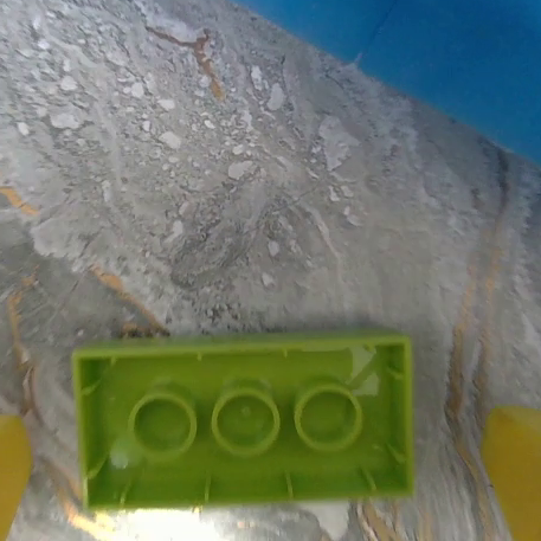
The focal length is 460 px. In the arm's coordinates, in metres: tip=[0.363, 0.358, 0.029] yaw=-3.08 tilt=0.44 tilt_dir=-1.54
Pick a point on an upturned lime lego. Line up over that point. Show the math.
Upturned lime lego: at (242, 417)
Spot straight below the gripper: (255, 432)
Gap right in the picture ≈ -0.003 m
Gap up in the picture ≈ 0.004 m
Picture right, in the arm's axes = (cos(yaw), sin(yaw)) = (cos(-3.08), sin(-3.08)) = (-0.998, -0.062)
Picture up, in the arm's axes = (-sin(yaw), cos(yaw)) = (0.062, -0.998)
Move = gap right × picture right + gap up × picture up = -0.003 × (-0.998, -0.062) + 0.004 × (0.062, -0.998) = (0.003, -0.004) m
Goal = tip + move = (0.363, 0.358) + (0.003, -0.004) = (0.366, 0.354) m
Distance to move = √(0.003² + (-0.004)²) = 0.005 m
Lined up before moving (within 0.02 m)? 0.005 < 0.02, so yes
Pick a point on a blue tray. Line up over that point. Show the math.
Blue tray: at (485, 44)
Spot straight below the gripper: (255, 432)
Gap right in the picture ≈ 0.028 m
Gap up in the picture ≈ 0.059 m
Picture right, in the arm's axes = (cos(yaw), sin(yaw)) = (cos(-3.08), sin(-3.08)) = (-0.998, -0.062)
Picture up, in the arm's axes = (-sin(yaw), cos(yaw)) = (0.062, -0.998)
Move = gap right × picture right + gap up × picture up = 0.028 × (-0.998, -0.062) + 0.059 × (0.062, -0.998) = (-0.024, -0.061) m
Goal = tip + move = (0.363, 0.358) + (-0.024, -0.061) = (0.339, 0.297) m
Distance to move = √((-0.024)² + (-0.061)²) = 0.066 m
Lined up before moving (within 0.02 m)? 0.066 ≥ 0.02, so no
